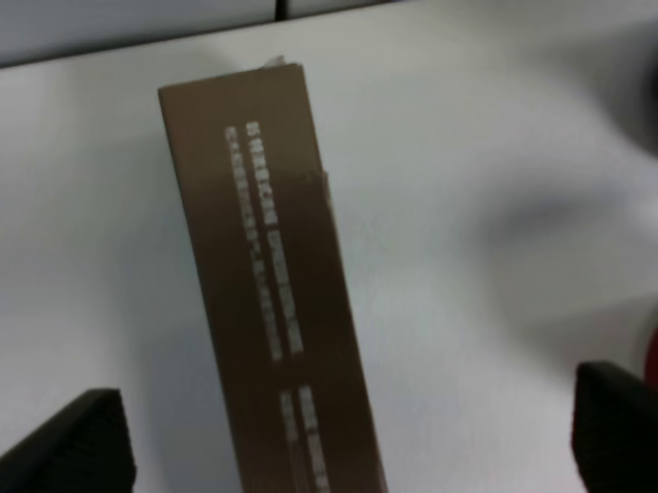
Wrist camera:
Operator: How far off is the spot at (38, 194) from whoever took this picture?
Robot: approximately 22.6cm
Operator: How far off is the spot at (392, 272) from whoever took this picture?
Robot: approximately 23.6cm
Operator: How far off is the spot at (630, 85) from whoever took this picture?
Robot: approximately 25.1cm
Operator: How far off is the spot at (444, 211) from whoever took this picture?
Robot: approximately 24.0cm
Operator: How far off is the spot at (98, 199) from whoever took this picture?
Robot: approximately 22.8cm
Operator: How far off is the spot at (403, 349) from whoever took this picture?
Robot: approximately 23.4cm
